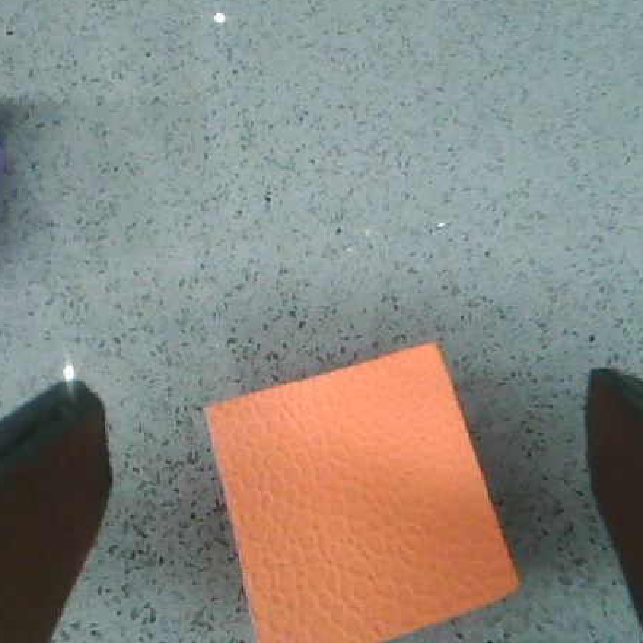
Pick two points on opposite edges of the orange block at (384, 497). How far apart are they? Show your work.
True span ~ 5.6 cm
Opposite edges: (236, 539), (480, 471)
Apparent span = sqrt((480 - 236)**2 + (539 - 471)**2) = 253 px
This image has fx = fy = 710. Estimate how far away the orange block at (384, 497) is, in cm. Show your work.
Distance = focal length * true span / apparent span = 710 * 5.6 / 253 = 15.7 cm
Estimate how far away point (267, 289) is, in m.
0.248
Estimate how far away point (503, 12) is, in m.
0.307
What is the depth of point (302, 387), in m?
0.167
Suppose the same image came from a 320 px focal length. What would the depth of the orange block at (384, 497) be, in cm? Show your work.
Distance = focal length * true span / apparent span = 320 * 5.6 / 253 = 7.1 cm
